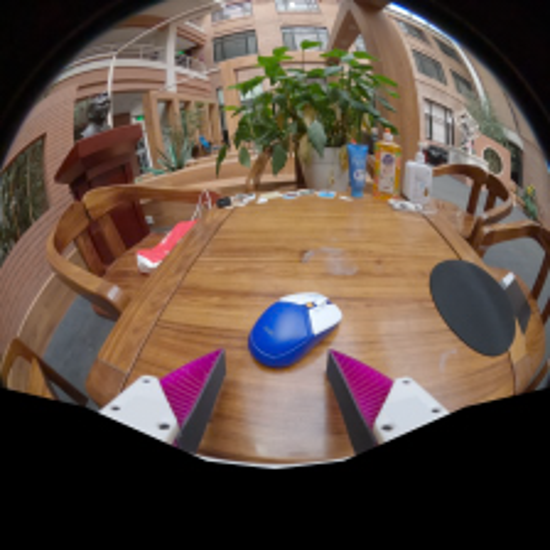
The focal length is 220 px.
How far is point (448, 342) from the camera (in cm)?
18.7
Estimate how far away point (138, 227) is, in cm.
147.1
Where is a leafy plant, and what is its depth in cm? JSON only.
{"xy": [303, 111], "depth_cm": 76.2}
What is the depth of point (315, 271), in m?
0.320
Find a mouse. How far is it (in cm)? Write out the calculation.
Pixel: (293, 325)
Edges: (271, 305), (310, 349)
Apparent size = sqrt((310 - 271)^2 + (349 - 305)^2) = 59 px
Physical size ≈ 6.0 cm
Distance from the camera = focal length * physical size / apparent size = 220 * 6.0 / 59 = 22.4 cm
